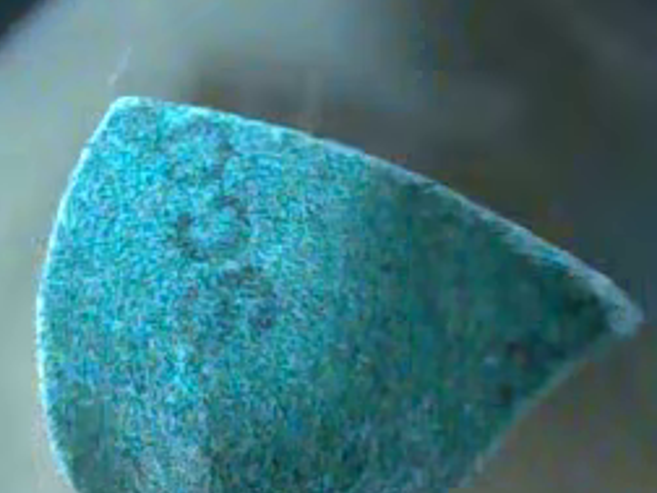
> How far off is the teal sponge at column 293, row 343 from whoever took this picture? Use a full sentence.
The range from the camera to the teal sponge at column 293, row 343 is 9.4 cm.
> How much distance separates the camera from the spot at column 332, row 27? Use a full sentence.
Measured from the camera, the spot at column 332, row 27 is 12.6 cm away.
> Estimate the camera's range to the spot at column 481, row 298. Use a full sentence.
The spot at column 481, row 298 is at a depth of 10.3 cm.
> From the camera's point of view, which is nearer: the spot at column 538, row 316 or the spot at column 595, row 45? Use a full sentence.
Comparing the spot at column 538, row 316 and the spot at column 595, row 45, the smaller distance from the camera belongs to the spot at column 538, row 316.
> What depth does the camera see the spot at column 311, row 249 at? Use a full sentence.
Along the camera's viewing axis, the spot at column 311, row 249 is 9.8 cm out.
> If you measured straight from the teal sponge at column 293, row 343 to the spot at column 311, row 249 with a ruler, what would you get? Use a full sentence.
As the crow flies, the teal sponge at column 293, row 343 to the spot at column 311, row 249 is 1.1 cm.
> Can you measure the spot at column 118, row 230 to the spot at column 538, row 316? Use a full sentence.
The distance separating the spot at column 118, row 230 and the spot at column 538, row 316 is roughly 5.2 cm.
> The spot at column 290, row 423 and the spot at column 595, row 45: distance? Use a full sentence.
Measured in 3D, the distance from the spot at column 290, row 423 to the spot at column 595, row 45 is 7.7 cm.
